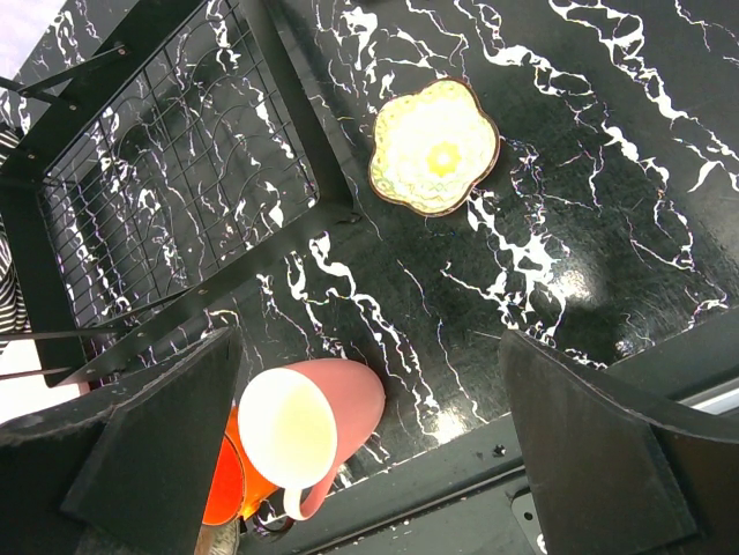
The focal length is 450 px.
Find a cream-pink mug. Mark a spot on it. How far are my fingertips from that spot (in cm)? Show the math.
Where the fingertips would meet: pixel (368, 341), depth ≈ 14.9 cm
Cream-pink mug: pixel (308, 413), depth ≈ 31.3 cm
Forward = object depth - fingertip depth = 31.3 - 14.9 = 16.4 cm
Right of the fingertips ≈ -4.4 cm
Down from the fingertips ≈ 7.1 cm
Straight-line distance = √(forward² + right² + down²) = √(16.4² + (-4.4)² + 7.1²) = 18.4 cm
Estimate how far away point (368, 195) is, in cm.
39.5
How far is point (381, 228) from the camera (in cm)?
39.0
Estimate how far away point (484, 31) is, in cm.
35.1
